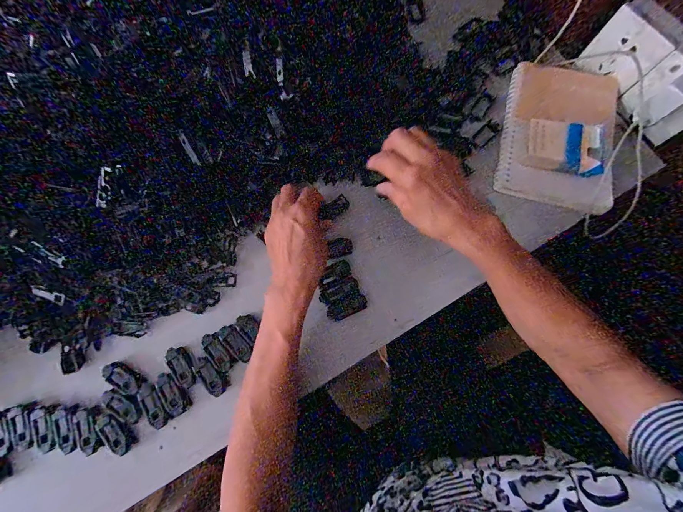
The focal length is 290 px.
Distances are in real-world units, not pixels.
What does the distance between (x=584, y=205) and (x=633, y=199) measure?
3.32 inches

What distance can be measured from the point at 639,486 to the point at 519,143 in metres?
0.366

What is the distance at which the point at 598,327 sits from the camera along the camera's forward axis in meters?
0.273

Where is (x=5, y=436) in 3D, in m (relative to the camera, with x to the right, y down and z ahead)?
(-0.383, 0.206, 0.328)

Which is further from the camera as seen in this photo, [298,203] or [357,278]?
[357,278]

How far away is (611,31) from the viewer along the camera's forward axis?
1.284 feet

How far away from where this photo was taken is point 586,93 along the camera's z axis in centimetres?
44.3

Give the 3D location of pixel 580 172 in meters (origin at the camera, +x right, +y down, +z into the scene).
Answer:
(0.305, -0.106, 0.368)

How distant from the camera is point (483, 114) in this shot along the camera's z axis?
1.356ft

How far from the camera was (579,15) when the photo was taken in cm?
40.6

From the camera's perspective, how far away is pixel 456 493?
0.860 feet

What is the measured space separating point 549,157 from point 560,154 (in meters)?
0.012

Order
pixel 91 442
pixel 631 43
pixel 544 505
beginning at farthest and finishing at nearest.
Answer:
pixel 631 43
pixel 91 442
pixel 544 505

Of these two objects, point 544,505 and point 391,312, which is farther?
point 391,312

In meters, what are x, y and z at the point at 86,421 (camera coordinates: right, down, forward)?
(-0.289, 0.188, 0.325)

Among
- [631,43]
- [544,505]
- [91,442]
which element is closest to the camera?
[544,505]

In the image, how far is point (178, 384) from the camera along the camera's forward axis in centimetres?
33.5

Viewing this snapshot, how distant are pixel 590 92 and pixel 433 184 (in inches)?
15.08

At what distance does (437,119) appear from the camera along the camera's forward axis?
0.432 metres

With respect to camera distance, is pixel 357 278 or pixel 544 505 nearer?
pixel 544 505

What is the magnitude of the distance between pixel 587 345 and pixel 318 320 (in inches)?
10.83

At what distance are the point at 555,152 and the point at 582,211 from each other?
0.087 m

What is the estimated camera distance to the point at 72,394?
33.9cm
